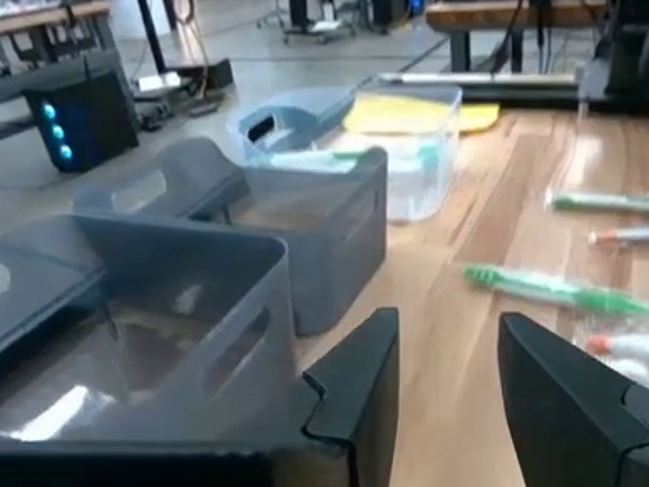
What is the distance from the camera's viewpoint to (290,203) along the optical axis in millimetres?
530

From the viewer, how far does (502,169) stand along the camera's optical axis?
54.9 cm

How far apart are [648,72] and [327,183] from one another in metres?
0.303

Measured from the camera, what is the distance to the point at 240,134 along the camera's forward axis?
557 millimetres

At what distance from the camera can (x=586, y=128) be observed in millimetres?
625

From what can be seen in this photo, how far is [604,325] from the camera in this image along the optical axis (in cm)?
31.7

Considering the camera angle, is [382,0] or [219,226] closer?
[219,226]

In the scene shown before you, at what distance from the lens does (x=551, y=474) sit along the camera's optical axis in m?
0.074

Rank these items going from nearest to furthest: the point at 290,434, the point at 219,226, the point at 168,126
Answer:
the point at 290,434 < the point at 219,226 < the point at 168,126

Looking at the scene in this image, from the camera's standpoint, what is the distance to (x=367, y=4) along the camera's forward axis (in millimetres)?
5913

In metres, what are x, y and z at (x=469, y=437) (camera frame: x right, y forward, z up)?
(0.074, 0.267, -0.099)

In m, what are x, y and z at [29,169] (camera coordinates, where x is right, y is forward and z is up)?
(-1.925, 3.861, 0.485)

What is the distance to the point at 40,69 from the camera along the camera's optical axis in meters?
3.639

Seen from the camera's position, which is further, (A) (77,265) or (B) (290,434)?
(A) (77,265)

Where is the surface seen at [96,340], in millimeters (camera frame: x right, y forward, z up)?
(-155, 396, -67)

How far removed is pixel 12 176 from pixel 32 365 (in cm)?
386.9

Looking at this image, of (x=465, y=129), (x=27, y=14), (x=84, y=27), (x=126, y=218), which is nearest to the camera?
(x=126, y=218)

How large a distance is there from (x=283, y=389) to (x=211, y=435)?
0.200ft

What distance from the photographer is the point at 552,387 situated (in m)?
0.072

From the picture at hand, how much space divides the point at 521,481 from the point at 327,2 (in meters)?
6.463

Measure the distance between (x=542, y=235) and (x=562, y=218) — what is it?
3.4 cm

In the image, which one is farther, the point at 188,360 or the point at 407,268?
the point at 407,268

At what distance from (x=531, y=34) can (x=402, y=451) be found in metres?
1.921
